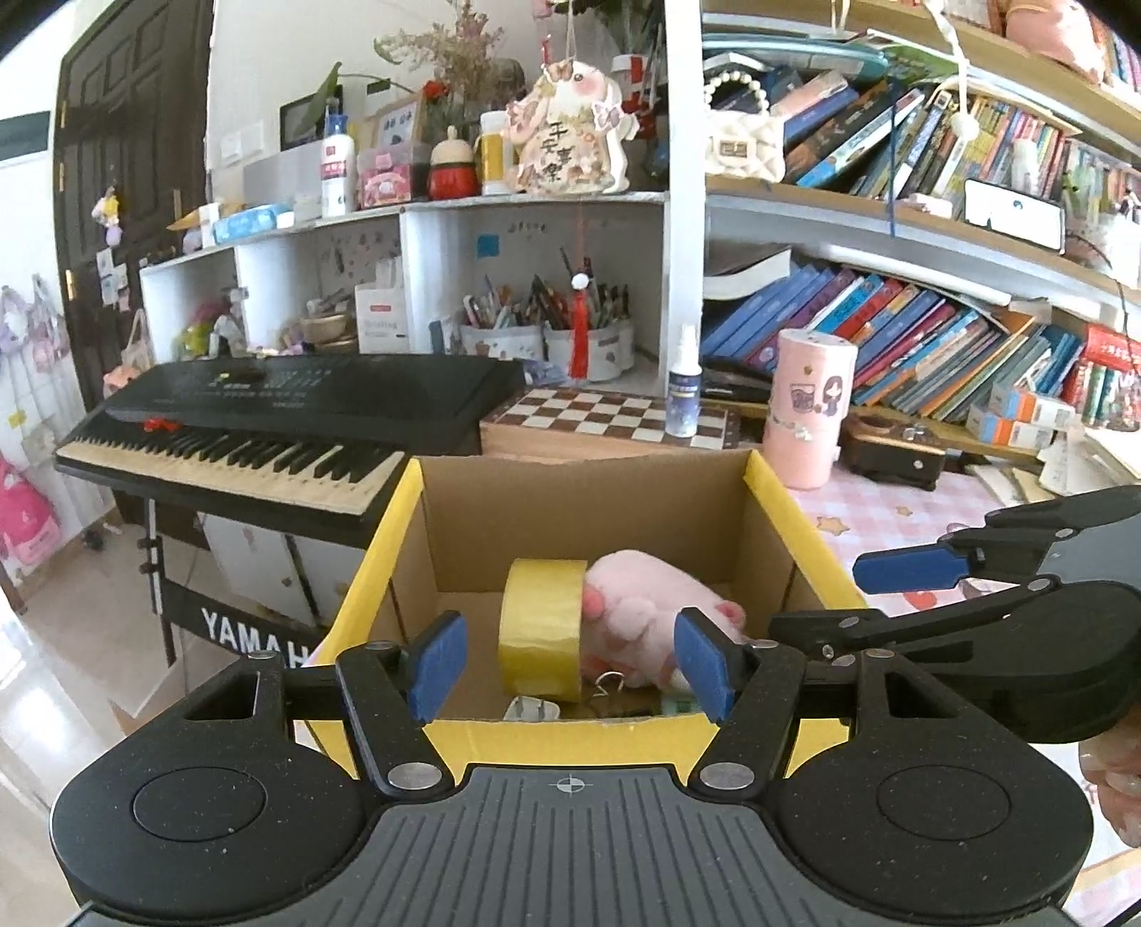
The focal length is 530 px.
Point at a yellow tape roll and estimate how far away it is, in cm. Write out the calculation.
Location: (540, 616)
Endpoints: (537, 696), (545, 560)
Apparent size = √((545 - 537)² + (696 - 560)²) = 136 px
Real size ≈ 7.6 cm
Distance from the camera = focal length × real size / apparent size = 530 × 7.6 / 136 = 29.6 cm
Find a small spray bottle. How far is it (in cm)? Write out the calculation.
Location: (683, 391)
Endpoints: (681, 438), (686, 324)
Apparent size = √((686 - 681)² + (438 - 324)²) = 114 px
Real size ≈ 11.8 cm
Distance from the camera = focal length × real size / apparent size = 530 × 11.8 / 114 = 54.9 cm
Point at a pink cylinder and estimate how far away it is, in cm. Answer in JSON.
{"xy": [814, 374], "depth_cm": 48.7}
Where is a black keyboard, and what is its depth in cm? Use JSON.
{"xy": [299, 446], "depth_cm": 61.3}
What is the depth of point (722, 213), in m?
0.77
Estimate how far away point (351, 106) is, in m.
0.82
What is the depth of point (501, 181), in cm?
62.8
